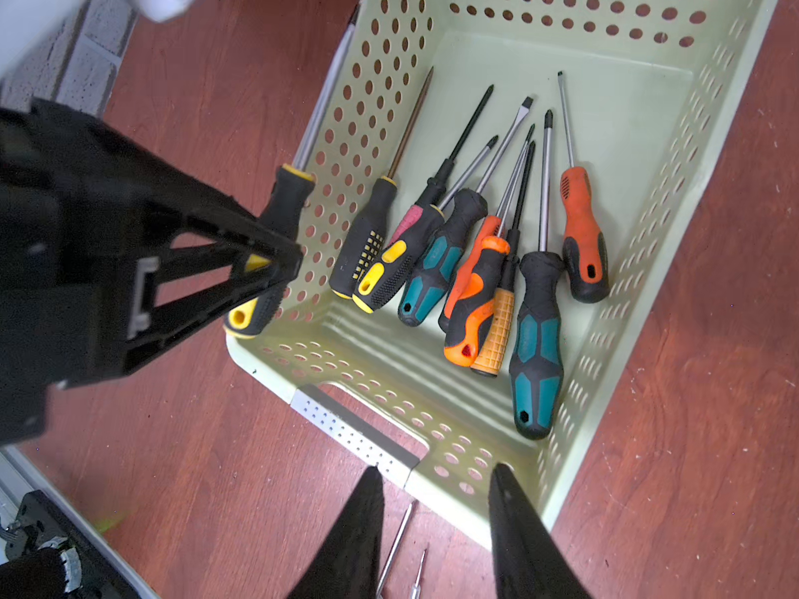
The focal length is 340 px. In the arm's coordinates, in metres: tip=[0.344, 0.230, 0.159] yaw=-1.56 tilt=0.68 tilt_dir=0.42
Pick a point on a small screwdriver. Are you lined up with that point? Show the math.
Small screwdriver: pixel (583, 246)
Going straight down, the gripper lands at: (507, 406)
Offset right in the picture: about 0.051 m
Offset up in the picture: about 0.096 m
Picture right, in the arm's axes = (cos(yaw), sin(yaw)) = (cos(-1.56), sin(-1.56)) = (0.011, -1.000)
Picture up, in the arm's axes = (-sin(yaw), cos(yaw)) = (1.000, 0.011)
Move = offset right * picture right + offset up * picture up = 0.051 * (0.011, -1.000) + 0.096 * (1.000, 0.011) = (0.097, -0.050) m
Goal = tip + move = (0.344, 0.230) + (0.097, -0.050) = (0.441, 0.180) m
Distance to move = sqrt(0.097^2 + (-0.050)^2) = 0.109 m
Lined up (within 0.02 m)? 0.109 >= 0.02, so no
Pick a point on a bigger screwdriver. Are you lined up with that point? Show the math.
Bigger screwdriver: pixel (246, 319)
Going straight down, the gripper lands at: (507, 406)
Offset right in the picture: about -0.123 m
Offset up in the picture: about 0.050 m
Picture right, in the arm's axes = (cos(yaw), sin(yaw)) = (cos(-1.56), sin(-1.56)) = (0.011, -1.000)
Picture up, in the arm's axes = (-sin(yaw), cos(yaw)) = (1.000, 0.011)
Move = offset right * picture right + offset up * picture up = -0.123 * (0.011, -1.000) + 0.050 * (1.000, 0.011) = (0.049, 0.124) m
Goal = tip + move = (0.344, 0.230) + (0.049, 0.124) = (0.393, 0.354) m
Distance to move = sqrt(0.049^2 + 0.124^2) = 0.133 m
Lined up (within 0.02 m)? 0.133 >= 0.02, so no
